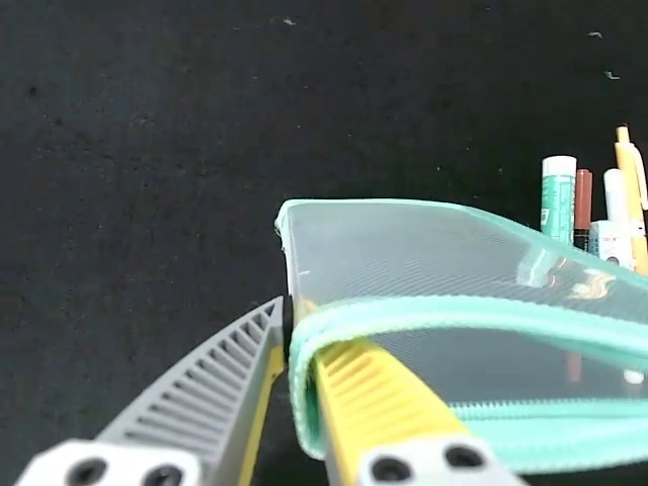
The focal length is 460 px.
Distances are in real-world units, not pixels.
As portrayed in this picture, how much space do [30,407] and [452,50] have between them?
0.350 m

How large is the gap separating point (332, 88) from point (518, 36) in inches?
5.26

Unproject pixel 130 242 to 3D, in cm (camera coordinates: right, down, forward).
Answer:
(-11.3, 0.3, 28.7)

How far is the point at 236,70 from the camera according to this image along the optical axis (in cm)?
29.8

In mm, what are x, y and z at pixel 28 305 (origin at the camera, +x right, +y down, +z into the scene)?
(-173, 41, 281)

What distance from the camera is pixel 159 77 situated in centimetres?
29.3

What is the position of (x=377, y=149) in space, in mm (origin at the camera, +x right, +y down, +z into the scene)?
(42, -58, 302)

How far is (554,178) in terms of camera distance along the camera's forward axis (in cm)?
30.0

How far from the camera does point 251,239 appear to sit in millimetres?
292

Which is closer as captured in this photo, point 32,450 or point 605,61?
point 32,450

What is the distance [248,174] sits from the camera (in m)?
0.295

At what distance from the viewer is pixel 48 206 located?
0.933ft

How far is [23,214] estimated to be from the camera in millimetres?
283

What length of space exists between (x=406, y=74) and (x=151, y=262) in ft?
0.674

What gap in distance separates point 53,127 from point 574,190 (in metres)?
0.338

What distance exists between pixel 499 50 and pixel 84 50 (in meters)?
0.271

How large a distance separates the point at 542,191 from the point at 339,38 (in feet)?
0.553

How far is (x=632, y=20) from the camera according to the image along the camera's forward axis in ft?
1.059

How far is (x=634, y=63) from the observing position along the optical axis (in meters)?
0.322
